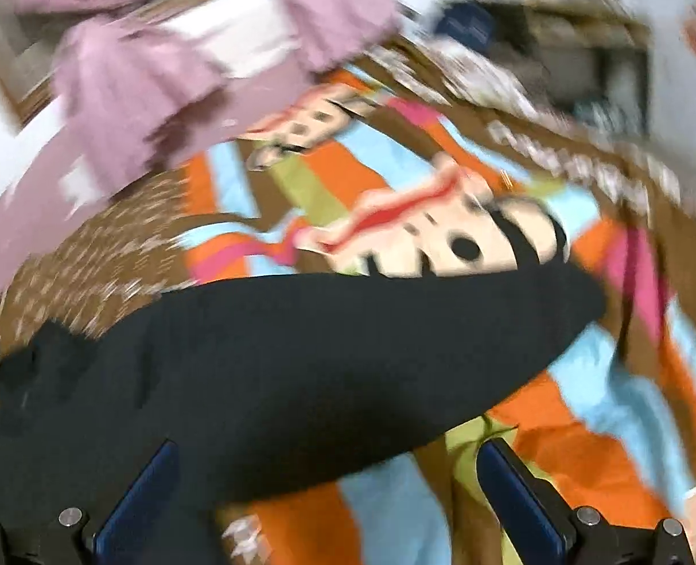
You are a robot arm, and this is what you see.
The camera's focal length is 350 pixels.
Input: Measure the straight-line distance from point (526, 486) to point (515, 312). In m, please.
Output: roughly 0.245 meters
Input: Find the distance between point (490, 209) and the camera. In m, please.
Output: roughly 0.413 meters
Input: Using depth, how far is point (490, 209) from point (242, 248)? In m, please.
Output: roughly 0.302 meters
